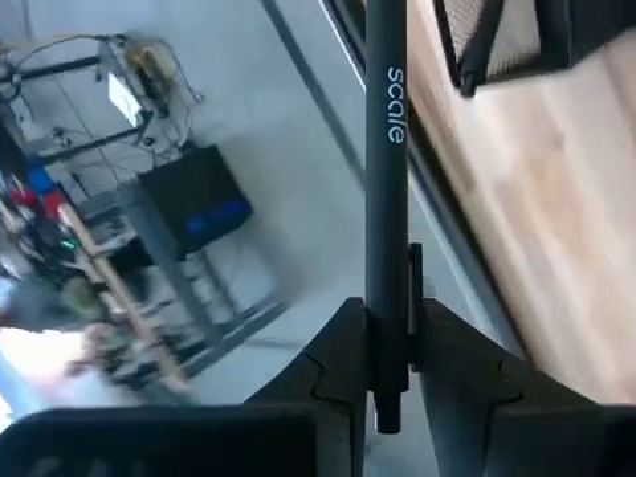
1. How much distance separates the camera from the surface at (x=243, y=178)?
238 cm.
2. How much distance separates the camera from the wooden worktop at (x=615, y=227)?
26 cm.
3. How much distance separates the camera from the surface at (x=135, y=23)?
242 cm.
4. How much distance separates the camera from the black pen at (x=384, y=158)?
9 cm.
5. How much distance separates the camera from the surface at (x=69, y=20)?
311 cm.
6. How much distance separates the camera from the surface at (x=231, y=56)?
194 cm.
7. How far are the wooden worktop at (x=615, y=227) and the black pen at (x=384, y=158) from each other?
24 cm.
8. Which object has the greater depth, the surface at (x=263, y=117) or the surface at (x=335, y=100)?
The surface at (x=263, y=117).
